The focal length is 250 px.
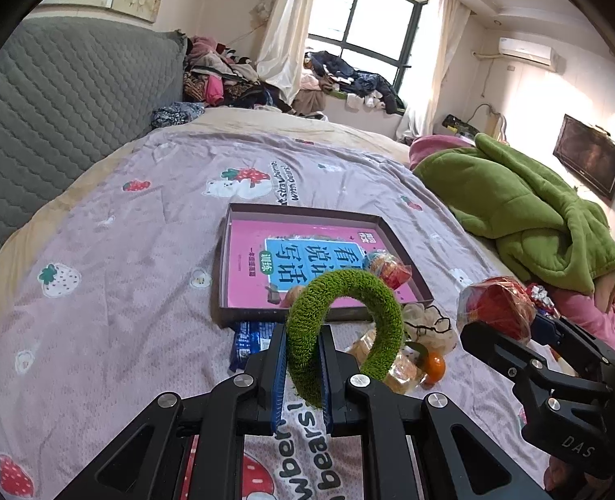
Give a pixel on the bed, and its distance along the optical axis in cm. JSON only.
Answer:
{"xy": [106, 293], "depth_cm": 24.6}

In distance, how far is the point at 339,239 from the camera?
1.476ft

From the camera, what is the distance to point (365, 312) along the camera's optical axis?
0.306 metres

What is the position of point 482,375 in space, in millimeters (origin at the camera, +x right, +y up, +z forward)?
(256, -176, 262)

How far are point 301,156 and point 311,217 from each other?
14.65 inches

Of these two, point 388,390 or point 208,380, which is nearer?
point 388,390

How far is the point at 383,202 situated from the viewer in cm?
61.8

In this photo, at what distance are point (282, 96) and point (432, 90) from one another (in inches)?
65.71

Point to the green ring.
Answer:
(345, 338)

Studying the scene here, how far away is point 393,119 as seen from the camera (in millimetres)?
2614

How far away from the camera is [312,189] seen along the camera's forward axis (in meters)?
0.590

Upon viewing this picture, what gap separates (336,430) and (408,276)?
12.34 inches

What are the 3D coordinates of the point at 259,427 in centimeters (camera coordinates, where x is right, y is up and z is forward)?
(-1.5, -5.4, 6.2)

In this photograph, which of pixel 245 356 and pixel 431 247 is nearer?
pixel 245 356

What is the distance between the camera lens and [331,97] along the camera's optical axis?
2.395m

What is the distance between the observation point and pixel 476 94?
2267 millimetres

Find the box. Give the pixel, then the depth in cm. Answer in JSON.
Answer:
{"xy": [301, 216], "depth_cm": 46.4}

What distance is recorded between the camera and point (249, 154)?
68.6cm

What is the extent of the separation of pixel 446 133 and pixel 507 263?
2.728 m

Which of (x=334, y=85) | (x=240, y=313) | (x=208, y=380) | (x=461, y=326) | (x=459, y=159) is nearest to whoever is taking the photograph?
(x=461, y=326)
